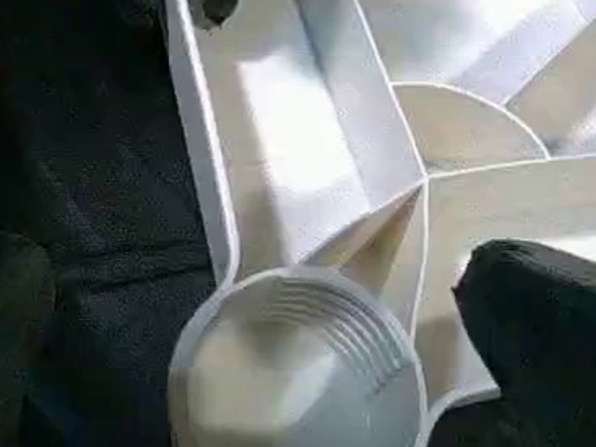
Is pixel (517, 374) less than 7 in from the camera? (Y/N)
Y
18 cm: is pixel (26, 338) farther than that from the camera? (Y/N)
N
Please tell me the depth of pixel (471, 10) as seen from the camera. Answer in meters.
0.232
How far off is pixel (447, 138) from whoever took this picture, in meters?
0.181
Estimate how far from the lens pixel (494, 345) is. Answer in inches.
3.7
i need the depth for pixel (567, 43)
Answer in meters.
0.234
